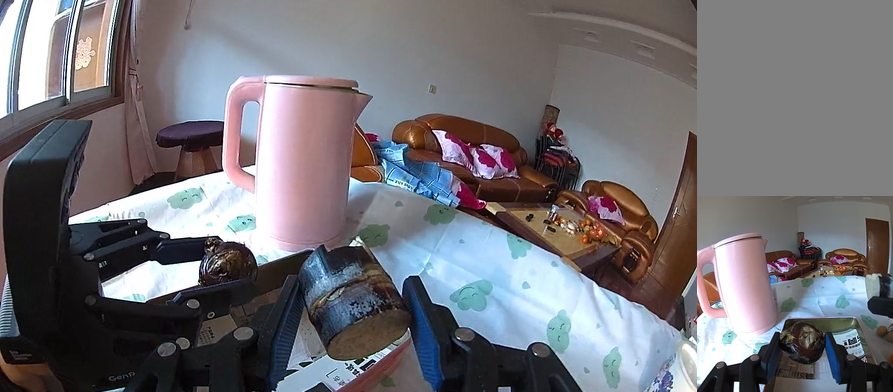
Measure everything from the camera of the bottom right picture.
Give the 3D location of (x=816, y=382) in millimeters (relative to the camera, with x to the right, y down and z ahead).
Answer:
(31, 135, 143)

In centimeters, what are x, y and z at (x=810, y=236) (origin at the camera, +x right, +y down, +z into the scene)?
(55.4, -228.9, 426.8)

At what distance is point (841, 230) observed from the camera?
11.976 feet

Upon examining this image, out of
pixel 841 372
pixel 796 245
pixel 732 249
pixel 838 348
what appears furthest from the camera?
pixel 796 245

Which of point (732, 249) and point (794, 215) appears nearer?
point (732, 249)

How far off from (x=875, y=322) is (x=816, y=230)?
15.115 ft

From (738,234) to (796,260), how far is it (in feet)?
6.482

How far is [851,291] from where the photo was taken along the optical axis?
40.0 cm

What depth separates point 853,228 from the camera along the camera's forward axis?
340.4cm

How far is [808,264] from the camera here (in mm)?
3354

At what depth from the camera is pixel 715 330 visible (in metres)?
0.274

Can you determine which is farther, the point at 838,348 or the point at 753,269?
the point at 753,269

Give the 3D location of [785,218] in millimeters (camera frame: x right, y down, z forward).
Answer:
(-365, -2660, 3588)

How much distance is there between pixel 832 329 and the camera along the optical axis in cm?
23.7

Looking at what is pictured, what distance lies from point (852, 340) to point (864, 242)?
439.6 centimetres

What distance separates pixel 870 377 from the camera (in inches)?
2.06

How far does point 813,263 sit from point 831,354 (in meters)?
3.656

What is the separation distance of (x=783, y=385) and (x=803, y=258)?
13.978 ft

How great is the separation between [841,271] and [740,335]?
6.755ft

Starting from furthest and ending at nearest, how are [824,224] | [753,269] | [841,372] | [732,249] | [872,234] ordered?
[824,224] > [872,234] > [753,269] > [732,249] > [841,372]

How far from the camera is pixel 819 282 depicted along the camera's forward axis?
0.420 meters

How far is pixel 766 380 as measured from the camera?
61 mm

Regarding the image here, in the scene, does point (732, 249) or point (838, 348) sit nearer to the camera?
point (838, 348)
